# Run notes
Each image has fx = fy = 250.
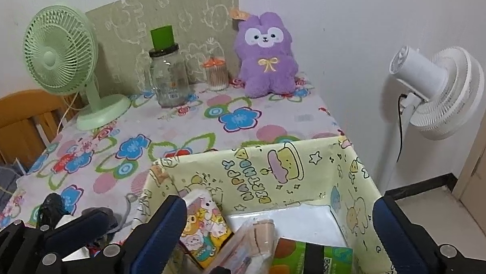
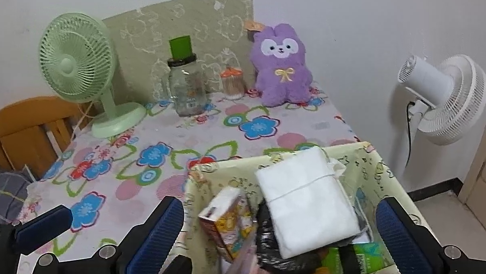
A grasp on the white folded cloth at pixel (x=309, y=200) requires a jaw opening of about 0.069 m.
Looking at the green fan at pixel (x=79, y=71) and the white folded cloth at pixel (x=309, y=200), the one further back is the green fan.
